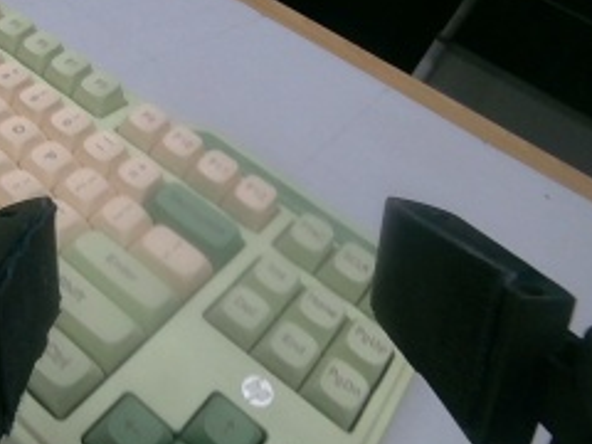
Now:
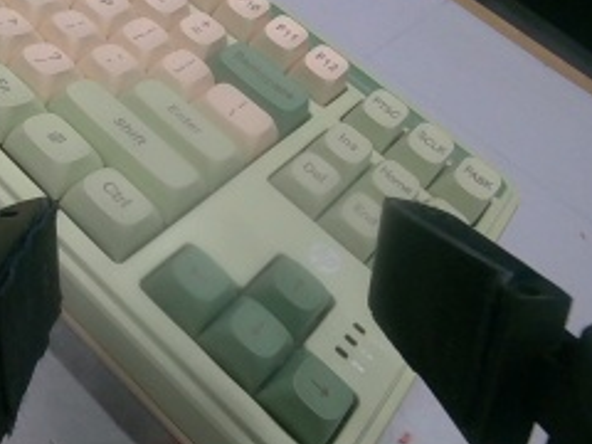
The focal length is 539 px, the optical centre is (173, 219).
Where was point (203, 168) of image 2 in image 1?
[139, 317]
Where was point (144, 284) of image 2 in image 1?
[84, 440]
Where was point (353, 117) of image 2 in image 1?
[283, 242]
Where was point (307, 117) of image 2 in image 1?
[240, 246]
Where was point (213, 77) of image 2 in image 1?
[150, 220]
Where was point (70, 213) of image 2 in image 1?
hidden
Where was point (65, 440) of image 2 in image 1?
out of view
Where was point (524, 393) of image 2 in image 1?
on the gripper
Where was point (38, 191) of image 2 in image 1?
out of view
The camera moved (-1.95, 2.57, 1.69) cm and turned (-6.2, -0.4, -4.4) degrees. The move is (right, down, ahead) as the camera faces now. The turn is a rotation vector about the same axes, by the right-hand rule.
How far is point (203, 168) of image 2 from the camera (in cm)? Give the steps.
Match in image 1: (139, 317)
Lens distortion: small
With the camera's turn undone = (139, 317) rotated by (6.2, 0.4, 4.4) degrees = (138, 255)
Parallax in y = 255 − 168 = 87 px
Pixels from centre = 255 − 219 = 36 px
Depth = (focal length × move down − pixels from centre × move ahead) ÷ parallax = (539 × 2.57 − 36 × 1.69) ÷ 87 = (1385.23 − 60.84) ÷ 87 = 1324.39 ÷ 87 = 15.2 cm
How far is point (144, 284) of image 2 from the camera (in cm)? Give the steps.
Match in image 1: (84, 440)
Lens distortion: small
With the camera's turn undone = (84, 440) rotated by (6.2, 0.4, 4.4) degrees = (77, 367)
Parallax in y = 367 − 284 = 83 px
Pixels from centre = 367 − 219 = 148 px
Depth = (focal length × move down − pixels from centre × move ahead) ÷ parallax = (539 × 2.57 − 148 × 1.69) ÷ 83 = (1385.23 − 250.12) ÷ 83 = 1135.11 ÷ 83 = 13.7 cm
